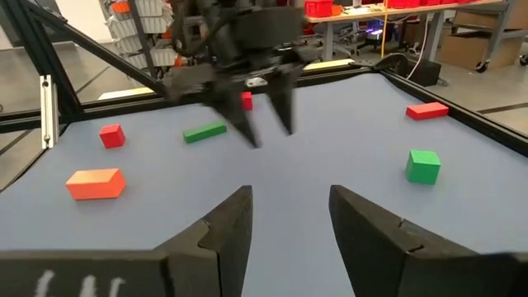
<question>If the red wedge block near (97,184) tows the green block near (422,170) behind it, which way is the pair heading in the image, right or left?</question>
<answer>left</answer>
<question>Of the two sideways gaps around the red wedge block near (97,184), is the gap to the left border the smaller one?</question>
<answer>yes</answer>
